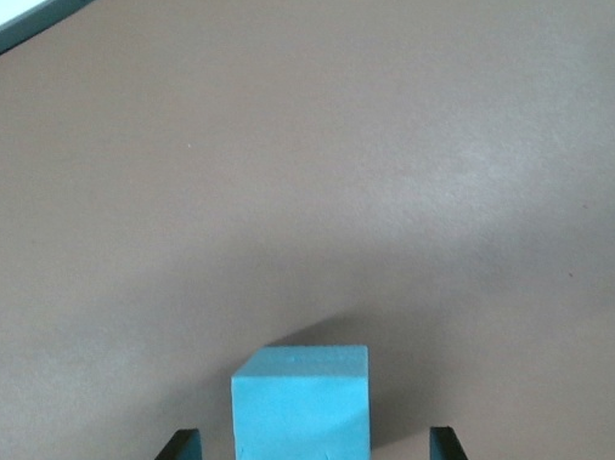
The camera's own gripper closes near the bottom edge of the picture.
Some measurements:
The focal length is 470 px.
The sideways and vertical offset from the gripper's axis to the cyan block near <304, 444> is 0.7 cm to the left and 2.3 cm down.
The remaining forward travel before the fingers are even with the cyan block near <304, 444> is 4.1 cm.
